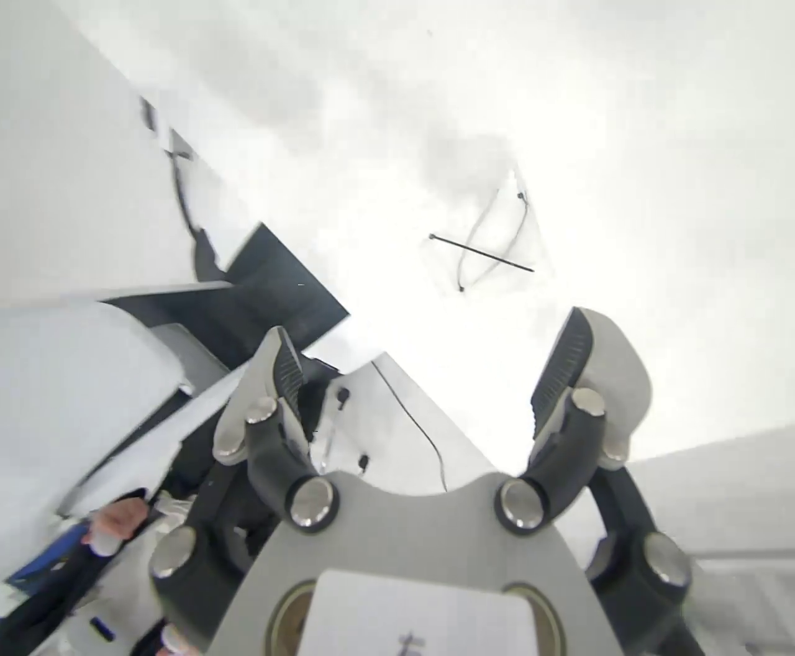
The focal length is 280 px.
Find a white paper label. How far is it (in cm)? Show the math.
Position in the image: (357, 614)
Edges: (309, 613), (531, 613)
Span in the image = 531 - 309 = 222 px
Actual span ≈ 3.6 cm
Distance = focal length * actual span / span in the image = 280 * 3.6 / 222 = 4.5 cm
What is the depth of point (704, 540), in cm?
115.4
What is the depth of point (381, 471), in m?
1.591
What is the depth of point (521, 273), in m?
0.253
